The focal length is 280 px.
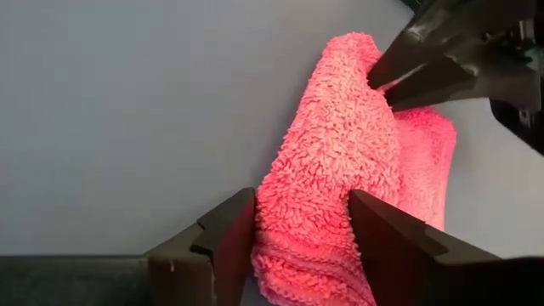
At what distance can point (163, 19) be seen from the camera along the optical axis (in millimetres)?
123

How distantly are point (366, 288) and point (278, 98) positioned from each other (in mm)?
90

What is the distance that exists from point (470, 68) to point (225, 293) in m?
0.163

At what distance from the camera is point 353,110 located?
0.130 meters

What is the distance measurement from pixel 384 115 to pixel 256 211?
0.086 metres

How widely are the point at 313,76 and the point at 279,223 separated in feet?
0.263

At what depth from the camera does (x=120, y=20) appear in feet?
0.369

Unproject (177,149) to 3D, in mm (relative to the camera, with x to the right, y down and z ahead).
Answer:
(-35, -2, 100)

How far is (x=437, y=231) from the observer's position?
0.070m

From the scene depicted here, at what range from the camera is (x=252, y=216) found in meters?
0.096

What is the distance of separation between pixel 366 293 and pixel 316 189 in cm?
4.0

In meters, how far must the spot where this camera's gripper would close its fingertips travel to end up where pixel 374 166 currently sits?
0.037

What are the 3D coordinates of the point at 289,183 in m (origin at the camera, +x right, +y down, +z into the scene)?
(0.006, 0.011, 0.105)

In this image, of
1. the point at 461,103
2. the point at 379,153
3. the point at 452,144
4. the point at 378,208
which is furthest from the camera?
the point at 461,103

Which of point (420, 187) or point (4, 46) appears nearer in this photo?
point (4, 46)

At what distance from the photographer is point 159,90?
10.7 cm

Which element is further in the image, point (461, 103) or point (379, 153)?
point (461, 103)

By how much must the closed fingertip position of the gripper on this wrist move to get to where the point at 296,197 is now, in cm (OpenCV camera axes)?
(-0.2, -0.3, -0.7)

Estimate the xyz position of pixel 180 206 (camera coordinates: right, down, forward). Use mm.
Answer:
(-31, 17, 92)

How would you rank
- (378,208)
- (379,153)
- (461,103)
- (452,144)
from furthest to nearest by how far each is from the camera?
(461,103), (452,144), (379,153), (378,208)

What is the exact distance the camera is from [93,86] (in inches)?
3.77

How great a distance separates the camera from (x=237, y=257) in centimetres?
8.0

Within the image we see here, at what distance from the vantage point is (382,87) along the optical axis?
154 mm

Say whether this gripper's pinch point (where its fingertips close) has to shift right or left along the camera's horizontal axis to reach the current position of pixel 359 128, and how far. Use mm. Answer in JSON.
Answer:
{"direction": "right", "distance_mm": 28}

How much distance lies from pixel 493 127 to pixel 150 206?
28.5 centimetres

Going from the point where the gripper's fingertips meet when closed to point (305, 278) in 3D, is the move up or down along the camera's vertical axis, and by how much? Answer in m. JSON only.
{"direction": "down", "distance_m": 0.024}
